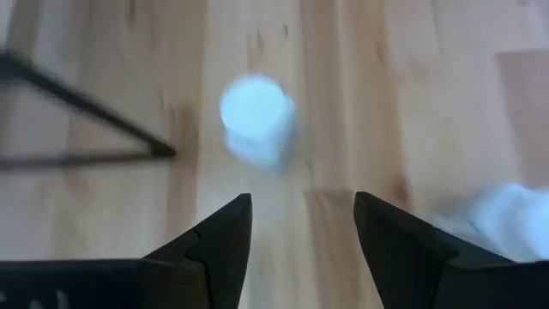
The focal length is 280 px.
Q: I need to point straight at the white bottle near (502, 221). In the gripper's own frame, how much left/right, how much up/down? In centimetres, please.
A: right by 15.0, down by 5.5
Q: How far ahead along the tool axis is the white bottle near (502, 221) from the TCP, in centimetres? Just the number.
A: 7.3
